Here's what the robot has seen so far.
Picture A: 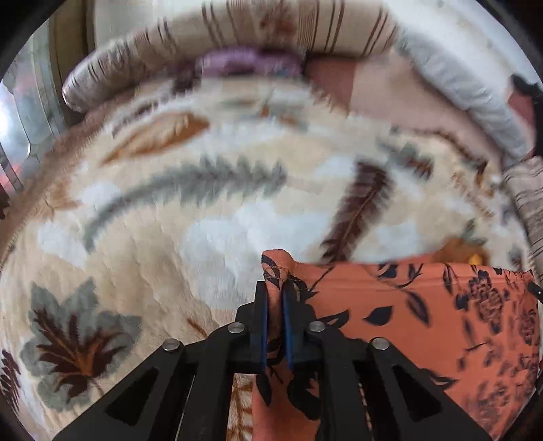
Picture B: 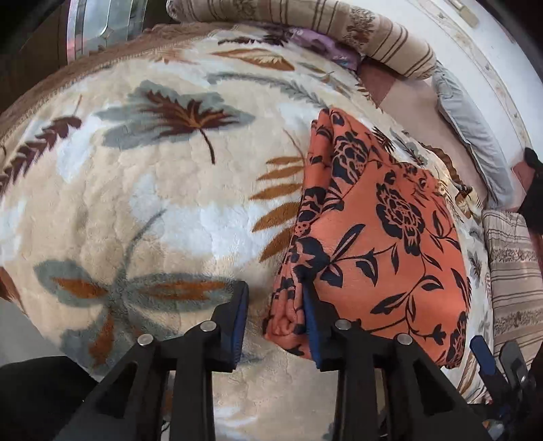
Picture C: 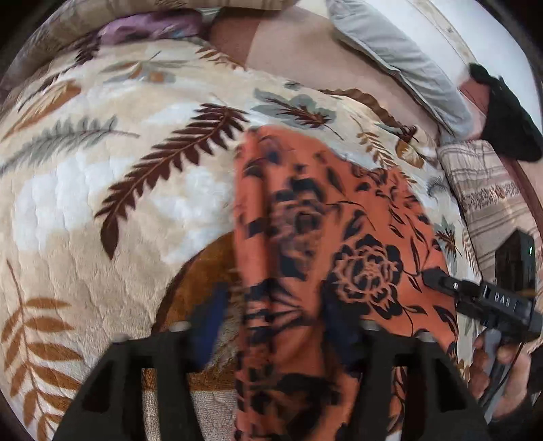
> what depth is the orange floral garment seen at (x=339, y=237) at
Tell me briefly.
Depth: 4.9 in.
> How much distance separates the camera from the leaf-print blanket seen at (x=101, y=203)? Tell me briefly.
I'd say 4.7 in.
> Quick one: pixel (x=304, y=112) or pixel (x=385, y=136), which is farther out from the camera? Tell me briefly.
It would be pixel (x=385, y=136).
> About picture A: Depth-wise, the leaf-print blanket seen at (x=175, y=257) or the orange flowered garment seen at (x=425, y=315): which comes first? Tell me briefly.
It's the orange flowered garment.
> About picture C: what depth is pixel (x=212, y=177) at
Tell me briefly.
Looks like 6.6 in.
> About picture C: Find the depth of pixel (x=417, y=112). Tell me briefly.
Maybe 16.2 in.
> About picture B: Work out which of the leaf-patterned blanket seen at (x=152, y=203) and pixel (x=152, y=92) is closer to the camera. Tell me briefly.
I'd say the leaf-patterned blanket seen at (x=152, y=203).
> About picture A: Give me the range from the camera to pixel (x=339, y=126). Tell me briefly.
12.2 in.
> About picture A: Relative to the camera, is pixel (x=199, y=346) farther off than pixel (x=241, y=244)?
No
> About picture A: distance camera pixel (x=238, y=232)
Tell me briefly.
The camera is 6.6 in from pixel (x=238, y=232).
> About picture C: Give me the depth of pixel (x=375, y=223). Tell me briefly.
Maybe 6.0 in.
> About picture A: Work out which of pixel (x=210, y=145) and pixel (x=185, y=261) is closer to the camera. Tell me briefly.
Pixel (x=185, y=261), I think.
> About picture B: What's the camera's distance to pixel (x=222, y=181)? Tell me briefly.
The depth is 5.9 in.
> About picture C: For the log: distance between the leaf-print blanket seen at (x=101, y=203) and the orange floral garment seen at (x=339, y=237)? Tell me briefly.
Straight line: 6.8 in.
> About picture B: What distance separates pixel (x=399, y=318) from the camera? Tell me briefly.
Approximately 4.7 in.
